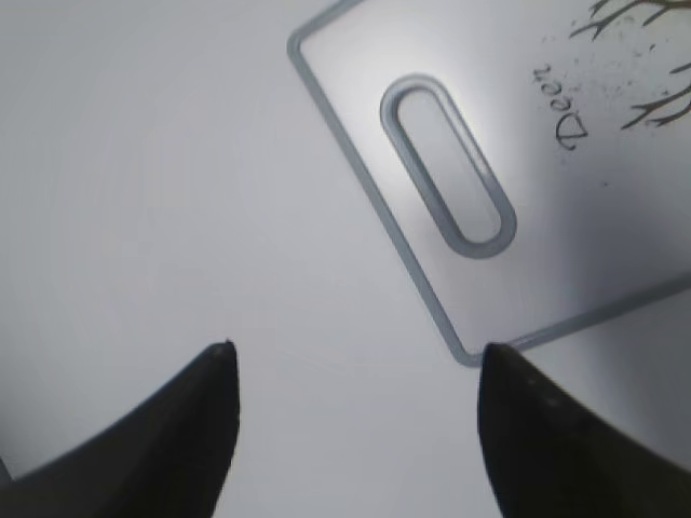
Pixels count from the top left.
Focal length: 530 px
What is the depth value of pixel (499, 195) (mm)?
287

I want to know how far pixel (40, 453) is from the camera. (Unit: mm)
424

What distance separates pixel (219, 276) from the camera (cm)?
35.0

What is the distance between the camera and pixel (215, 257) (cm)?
34.8

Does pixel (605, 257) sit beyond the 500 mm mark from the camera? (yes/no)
no

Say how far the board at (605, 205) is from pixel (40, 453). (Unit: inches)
17.6

